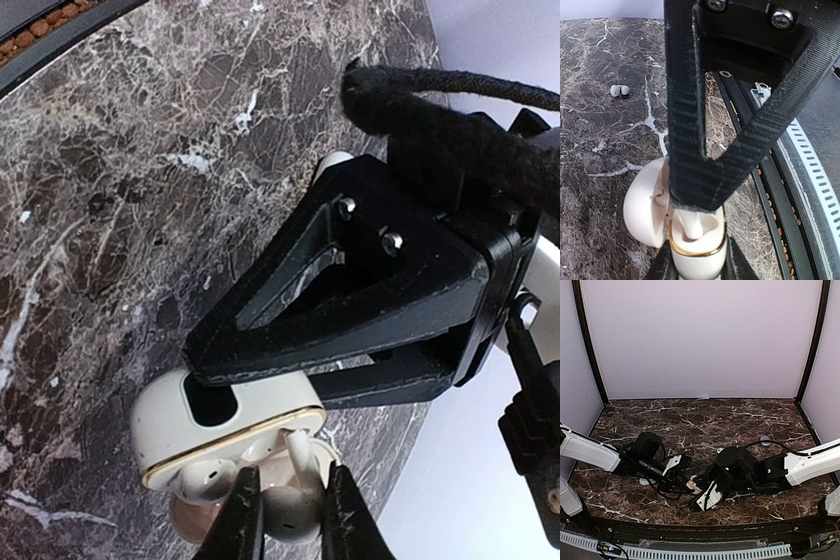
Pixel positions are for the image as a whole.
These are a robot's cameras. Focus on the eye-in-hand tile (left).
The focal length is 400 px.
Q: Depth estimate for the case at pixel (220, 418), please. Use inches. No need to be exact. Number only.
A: 4
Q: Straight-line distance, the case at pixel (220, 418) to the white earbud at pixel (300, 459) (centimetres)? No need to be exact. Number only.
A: 2
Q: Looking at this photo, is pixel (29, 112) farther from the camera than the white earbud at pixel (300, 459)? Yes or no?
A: Yes.
